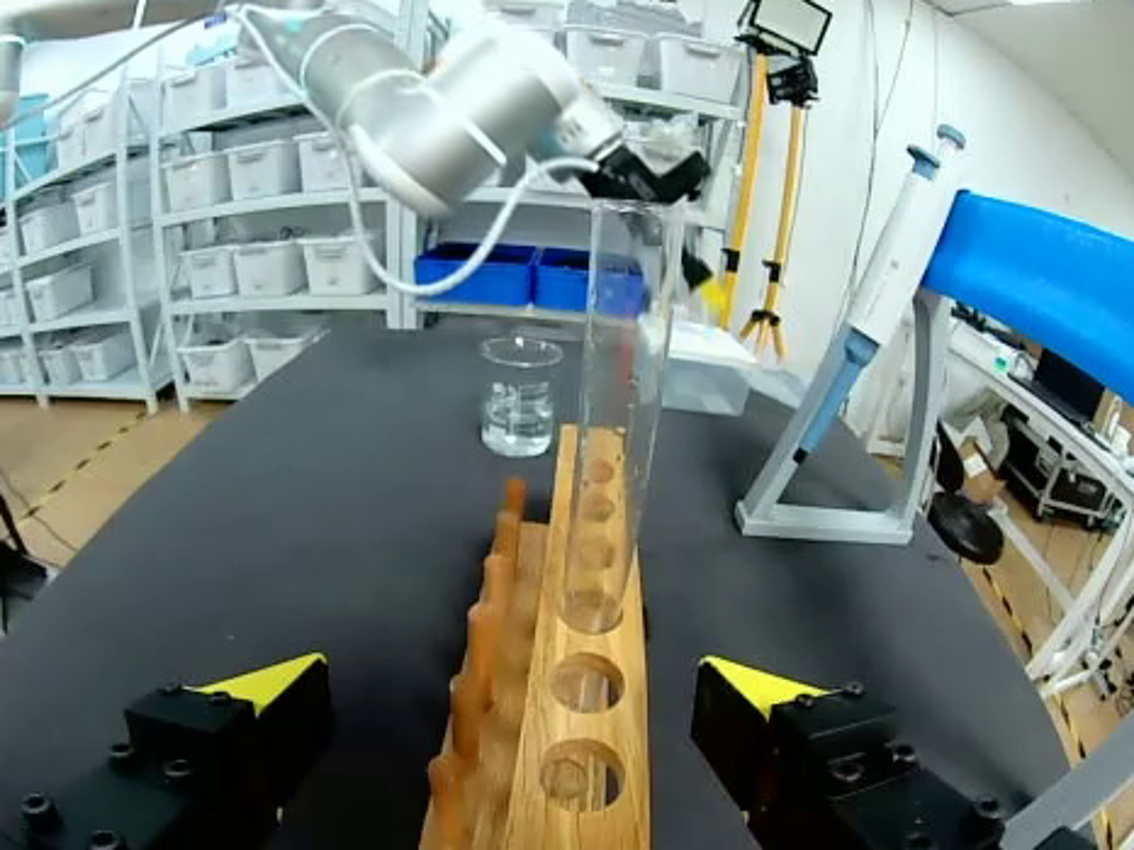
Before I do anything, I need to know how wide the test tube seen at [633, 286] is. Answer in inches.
0.8 inches
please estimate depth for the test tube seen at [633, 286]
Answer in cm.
10.5 centimetres
